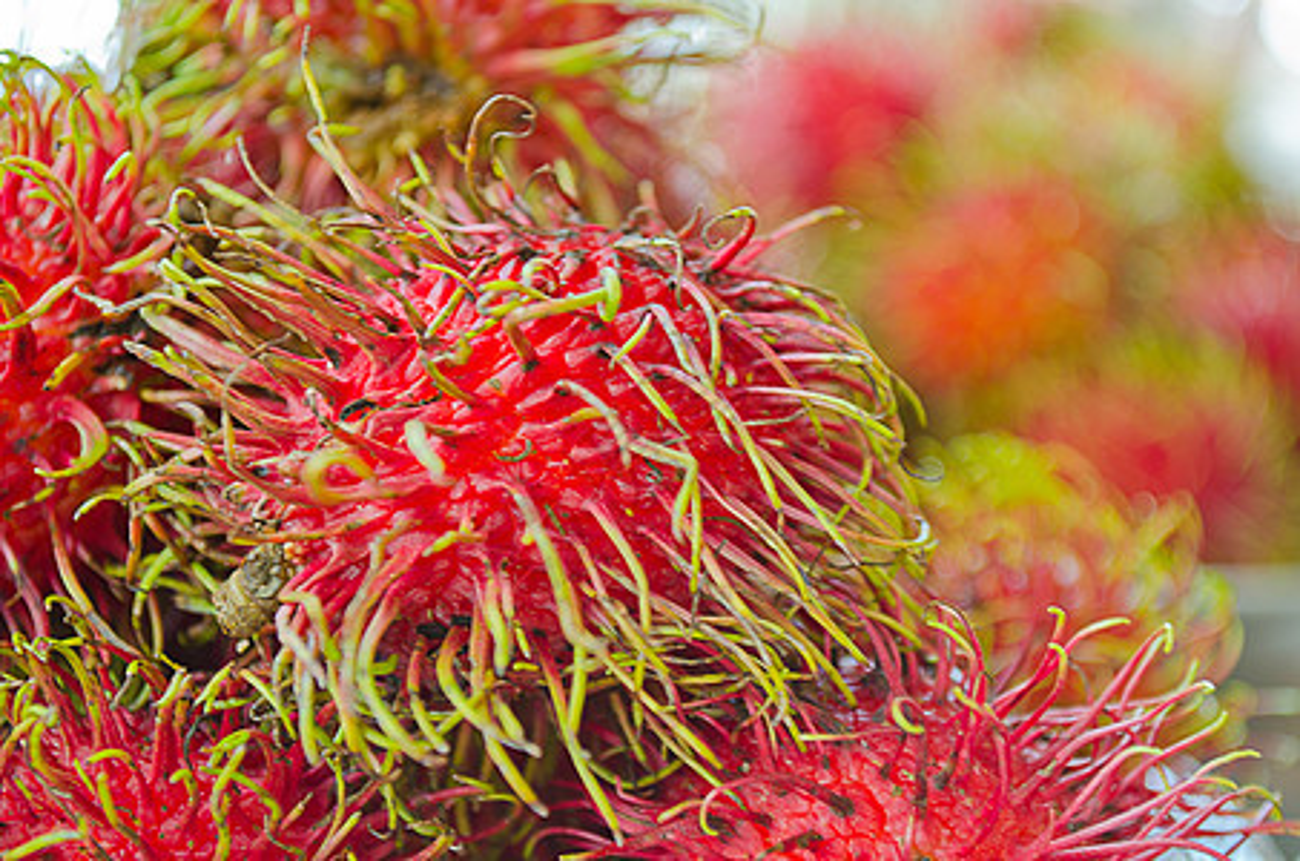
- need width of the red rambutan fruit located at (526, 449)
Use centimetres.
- 4.6 cm.
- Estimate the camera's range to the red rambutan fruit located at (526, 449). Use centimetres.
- 14.3 cm.
